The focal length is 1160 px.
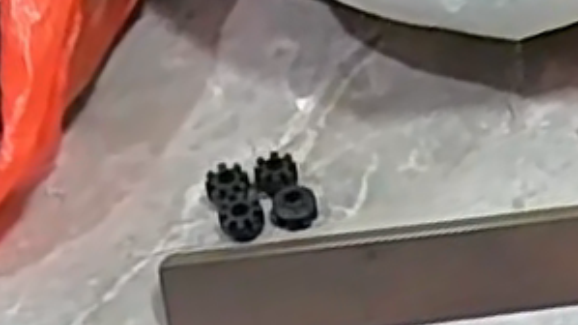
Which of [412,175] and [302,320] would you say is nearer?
[302,320]

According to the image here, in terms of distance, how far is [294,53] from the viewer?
1.934 feet

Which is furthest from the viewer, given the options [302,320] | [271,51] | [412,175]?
[271,51]

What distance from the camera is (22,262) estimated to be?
0.516 m

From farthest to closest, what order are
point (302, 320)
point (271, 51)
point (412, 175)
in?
point (271, 51) > point (412, 175) > point (302, 320)

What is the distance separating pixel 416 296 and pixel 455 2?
126 millimetres

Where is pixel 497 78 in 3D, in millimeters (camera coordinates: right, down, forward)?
(103, -41, 564)

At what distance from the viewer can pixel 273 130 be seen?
1.815 feet

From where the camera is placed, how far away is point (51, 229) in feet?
1.727

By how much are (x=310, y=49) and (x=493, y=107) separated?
0.333 ft

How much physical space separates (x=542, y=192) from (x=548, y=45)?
0.099 m

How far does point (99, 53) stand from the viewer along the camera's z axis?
56.4 cm

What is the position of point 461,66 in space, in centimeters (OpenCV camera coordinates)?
(8.6, -4.8, 57.4)

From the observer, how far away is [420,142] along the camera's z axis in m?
0.541

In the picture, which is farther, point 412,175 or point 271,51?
point 271,51

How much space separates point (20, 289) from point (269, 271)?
0.108m

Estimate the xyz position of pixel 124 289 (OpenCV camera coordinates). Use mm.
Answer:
(-68, 53, 501)

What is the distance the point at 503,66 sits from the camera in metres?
0.571

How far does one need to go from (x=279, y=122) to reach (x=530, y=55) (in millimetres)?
132

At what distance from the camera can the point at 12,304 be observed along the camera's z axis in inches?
19.71

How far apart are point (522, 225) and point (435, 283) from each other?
44 millimetres

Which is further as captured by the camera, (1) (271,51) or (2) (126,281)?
(1) (271,51)

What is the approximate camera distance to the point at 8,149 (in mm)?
495
